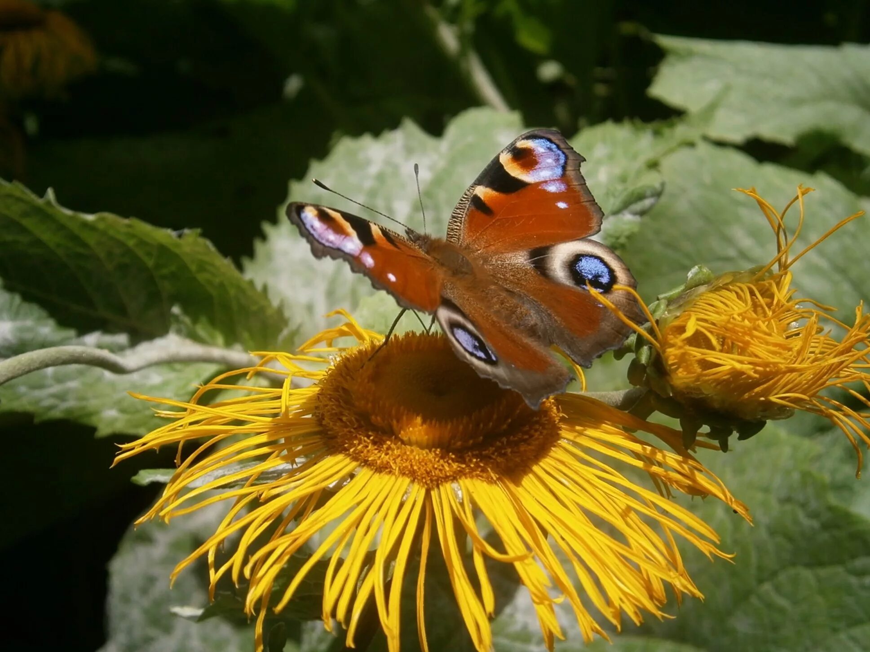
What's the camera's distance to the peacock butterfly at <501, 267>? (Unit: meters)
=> About 0.164 m.
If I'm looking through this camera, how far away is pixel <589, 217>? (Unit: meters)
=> About 0.163 m.
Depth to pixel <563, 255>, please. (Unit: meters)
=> About 0.161 m.
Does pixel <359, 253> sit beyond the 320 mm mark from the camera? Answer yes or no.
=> No.
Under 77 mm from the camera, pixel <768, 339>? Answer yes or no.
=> No.
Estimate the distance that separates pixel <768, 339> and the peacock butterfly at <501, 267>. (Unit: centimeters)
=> About 3.8 cm.
